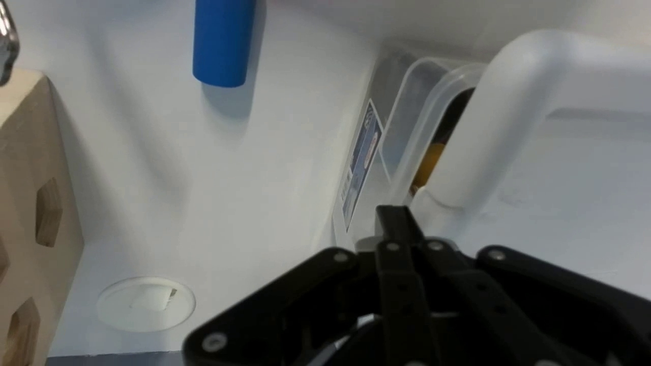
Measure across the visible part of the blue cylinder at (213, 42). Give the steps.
True size: about 3.0 cm
Edge pixels: (194, 41), (250, 44)
Size in the image = sqrt((250 - 194)^2 + (44 - 41)^2) = 56 px
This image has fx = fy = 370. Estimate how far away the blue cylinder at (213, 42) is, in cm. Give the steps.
Depth = focal length * true size / size in the image = 370 * 3.0 / 56 = 19.8 cm
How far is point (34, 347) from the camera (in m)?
0.219
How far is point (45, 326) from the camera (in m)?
0.235
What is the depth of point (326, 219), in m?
0.334
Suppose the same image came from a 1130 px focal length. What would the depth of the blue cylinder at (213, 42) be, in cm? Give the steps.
Depth = focal length * true size / size in the image = 1130 * 3.0 / 56 = 60.5 cm
